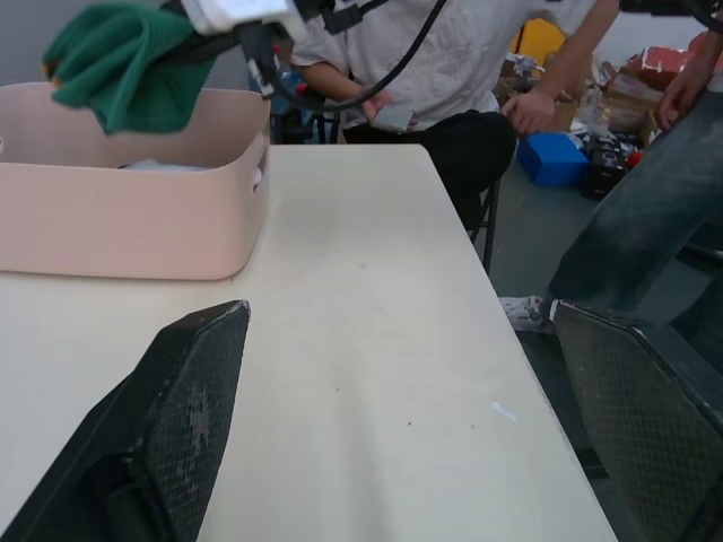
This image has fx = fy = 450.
pixel (233,174) distance to camera - 11.6 in
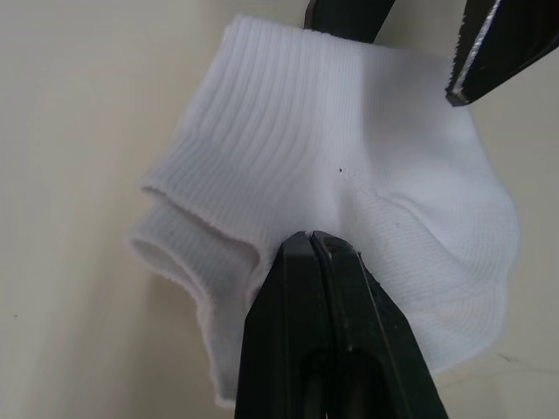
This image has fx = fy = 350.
the white cloth seen at (350,157) distance to camera - 4.2 in
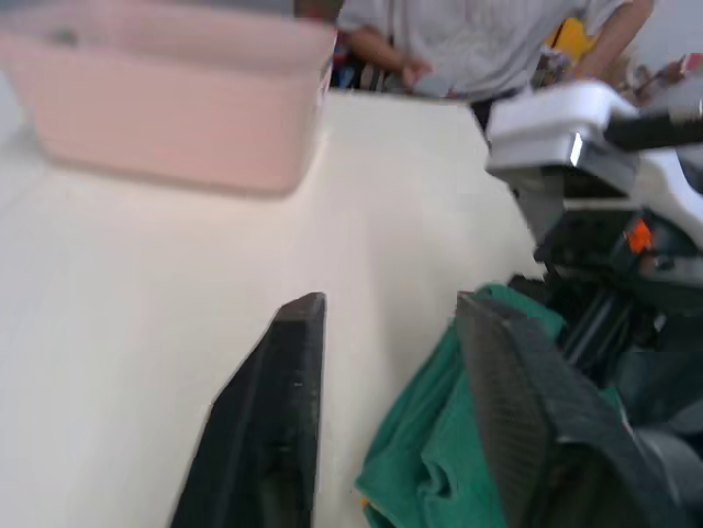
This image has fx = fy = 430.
the green fabric seen at (431,463) distance to camera - 6.0 in
